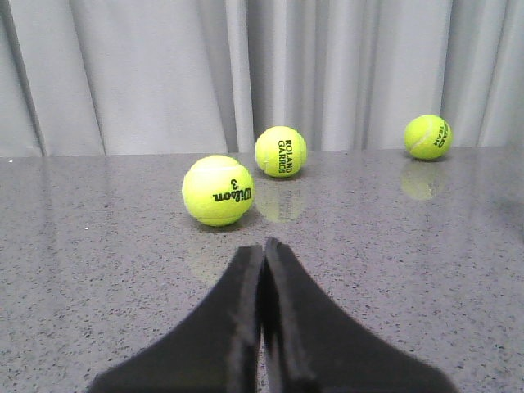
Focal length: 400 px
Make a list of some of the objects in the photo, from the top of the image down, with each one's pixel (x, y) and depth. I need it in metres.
- yellow tennis ball: [428, 137], 0.567 m
- yellow tennis ball: [281, 151], 0.498 m
- yellow tennis ball: [217, 190], 0.358 m

